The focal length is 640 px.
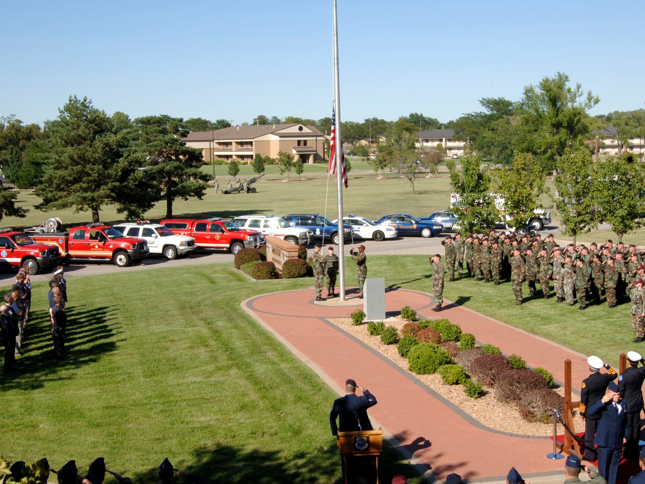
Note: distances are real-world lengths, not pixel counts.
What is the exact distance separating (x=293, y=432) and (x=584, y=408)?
4.72m

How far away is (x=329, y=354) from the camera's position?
15250 millimetres

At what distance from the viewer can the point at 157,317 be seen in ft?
64.1

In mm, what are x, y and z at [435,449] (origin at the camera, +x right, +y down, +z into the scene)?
(1789, 3271, 10100)

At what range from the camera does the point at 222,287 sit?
24.2 m

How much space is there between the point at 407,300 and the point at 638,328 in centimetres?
748

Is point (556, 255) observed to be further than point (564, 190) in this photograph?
No

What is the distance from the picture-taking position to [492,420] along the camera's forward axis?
11.4 m

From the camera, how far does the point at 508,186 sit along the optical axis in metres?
26.6

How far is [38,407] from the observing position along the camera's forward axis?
1229 centimetres

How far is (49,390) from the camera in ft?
43.6

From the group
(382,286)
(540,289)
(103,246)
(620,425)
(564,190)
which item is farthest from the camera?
(103,246)

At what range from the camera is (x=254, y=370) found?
46.8 feet

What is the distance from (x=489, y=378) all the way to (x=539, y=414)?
1657 millimetres

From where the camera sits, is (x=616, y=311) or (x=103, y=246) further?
(x=103, y=246)

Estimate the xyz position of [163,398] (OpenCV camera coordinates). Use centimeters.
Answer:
(-311, 306, 1265)

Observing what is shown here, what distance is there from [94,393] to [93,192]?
105ft

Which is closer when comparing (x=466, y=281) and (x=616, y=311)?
(x=616, y=311)

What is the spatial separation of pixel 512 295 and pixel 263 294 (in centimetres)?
841

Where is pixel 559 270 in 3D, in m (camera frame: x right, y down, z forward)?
(7.14, 0.87, 19.25)

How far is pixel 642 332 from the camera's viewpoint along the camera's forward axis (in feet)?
49.9

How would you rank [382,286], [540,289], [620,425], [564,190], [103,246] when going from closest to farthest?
[620,425], [382,286], [540,289], [564,190], [103,246]

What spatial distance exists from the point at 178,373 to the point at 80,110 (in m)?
35.4
